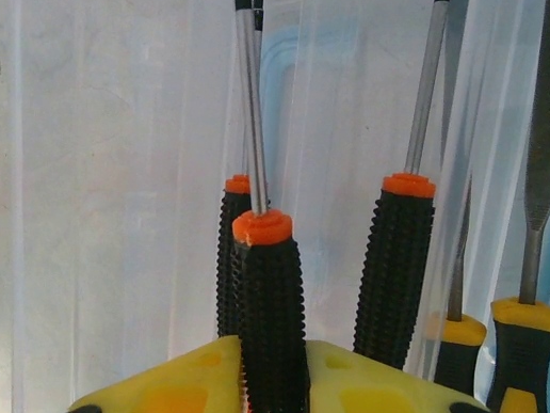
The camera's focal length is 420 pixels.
The distance from the camera to the spot at (539,104) comes out to 11 centimetres.
In the real scene, the spot at (59,80) and the spot at (539,104) are separated by 29 centimetres, point to point.
Seen from the camera, the spot at (484,268) lies at a depth of 19 centimetres.
The range from the camera to the spot at (59,80) is 29 centimetres.
The estimated distance from the spot at (71,116) to the spot at (67,393) is 22 centimetres.
